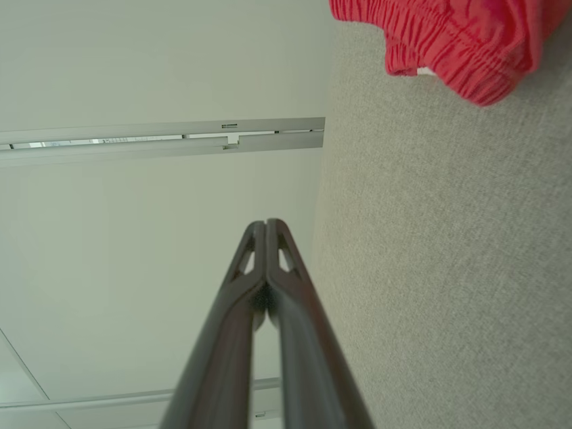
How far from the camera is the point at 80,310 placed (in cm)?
93.0

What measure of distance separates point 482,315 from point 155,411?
56.05 inches

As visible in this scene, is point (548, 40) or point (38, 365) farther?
point (38, 365)

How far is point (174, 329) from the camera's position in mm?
1054

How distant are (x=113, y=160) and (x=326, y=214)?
535 mm

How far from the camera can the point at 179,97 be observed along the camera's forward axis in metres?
0.68

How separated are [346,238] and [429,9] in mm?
246

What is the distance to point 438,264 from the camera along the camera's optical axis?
0.21 m

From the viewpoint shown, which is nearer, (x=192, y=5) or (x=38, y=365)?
(x=192, y=5)

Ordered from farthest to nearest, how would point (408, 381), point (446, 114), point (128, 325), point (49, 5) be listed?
point (128, 325) > point (49, 5) > point (408, 381) > point (446, 114)

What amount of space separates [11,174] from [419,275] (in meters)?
0.84

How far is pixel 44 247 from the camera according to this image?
0.79 metres

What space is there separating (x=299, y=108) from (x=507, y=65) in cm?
65.9

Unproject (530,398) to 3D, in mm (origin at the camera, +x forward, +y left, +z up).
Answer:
(157, -108, -82)

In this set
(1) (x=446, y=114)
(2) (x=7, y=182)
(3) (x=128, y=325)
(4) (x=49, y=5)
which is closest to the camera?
(1) (x=446, y=114)

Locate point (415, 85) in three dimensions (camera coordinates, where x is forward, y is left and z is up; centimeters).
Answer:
(21.5, -8.1, 8.1)

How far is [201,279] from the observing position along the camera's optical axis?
3.152 feet

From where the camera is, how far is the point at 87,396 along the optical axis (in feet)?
3.82

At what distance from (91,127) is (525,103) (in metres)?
0.75

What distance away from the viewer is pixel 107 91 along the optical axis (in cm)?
64.0

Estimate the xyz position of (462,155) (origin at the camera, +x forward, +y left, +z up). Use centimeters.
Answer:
(18.1, -9.1, 3.1)

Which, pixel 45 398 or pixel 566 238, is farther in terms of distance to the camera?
pixel 45 398

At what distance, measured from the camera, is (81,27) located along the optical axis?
1.870ft
